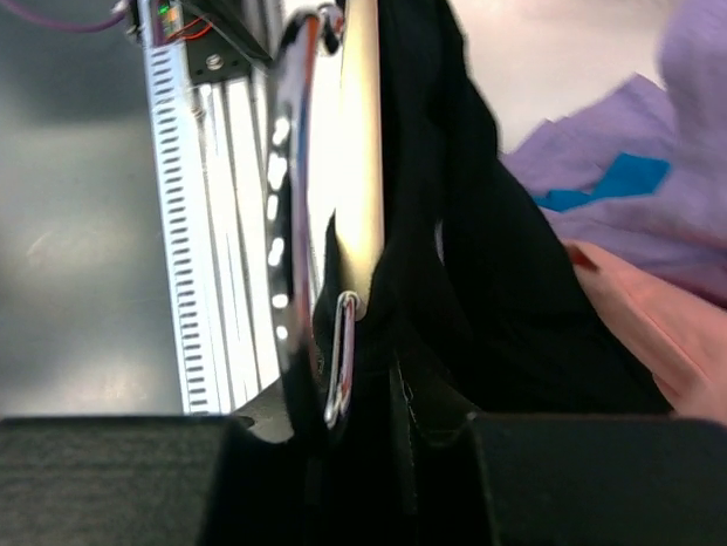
From the camera's point of view, is the surface at 587,185 more than 600 millimeters away?
a. Yes b. No
=> b
Work out how far the surface at 609,150 is from the surface at 80,364.
a. 356 millimeters b. 564 millimeters
=> b
distance from the surface at 114,238 to the surface at 180,456?
a. 524 millimeters b. 1510 millimeters c. 1061 millimeters d. 745 millimeters
=> a
I need to know which is nearer the camera, the surface at 609,150 or the surface at 80,364.
a. the surface at 609,150 b. the surface at 80,364
=> a
How far from the camera would you say the surface at 546,152 is?
a. 100 millimeters b. 413 millimeters c. 203 millimeters
=> b
Is the surface at 142,272 farther from the camera than the surface at 180,456, or is it the other way around?
a. the surface at 180,456 b. the surface at 142,272
=> b
Less than 800 millimeters between the lens and the surface at 114,238?
a. No b. Yes
=> b
